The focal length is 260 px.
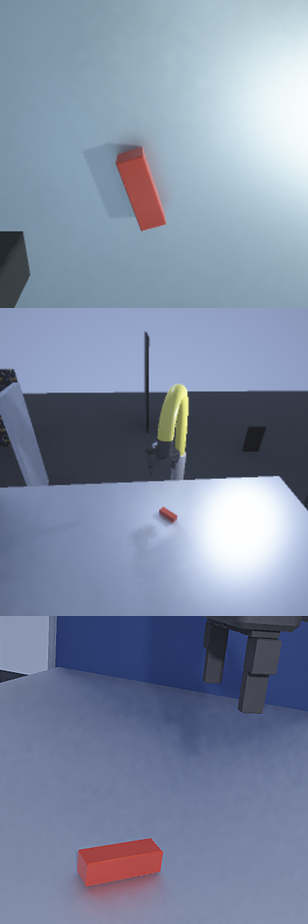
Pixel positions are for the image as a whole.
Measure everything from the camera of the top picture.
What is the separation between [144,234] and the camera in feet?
1.130

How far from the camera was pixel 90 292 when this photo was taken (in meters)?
0.375

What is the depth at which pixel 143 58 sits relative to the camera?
265mm

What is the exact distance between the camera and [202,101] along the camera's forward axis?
285mm

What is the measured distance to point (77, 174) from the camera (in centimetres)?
30.9

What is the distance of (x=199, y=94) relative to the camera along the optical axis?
0.282 meters

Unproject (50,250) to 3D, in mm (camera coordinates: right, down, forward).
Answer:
(-136, 123, 346)

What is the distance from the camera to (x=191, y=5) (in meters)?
0.249

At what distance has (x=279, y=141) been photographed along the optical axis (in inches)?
12.11

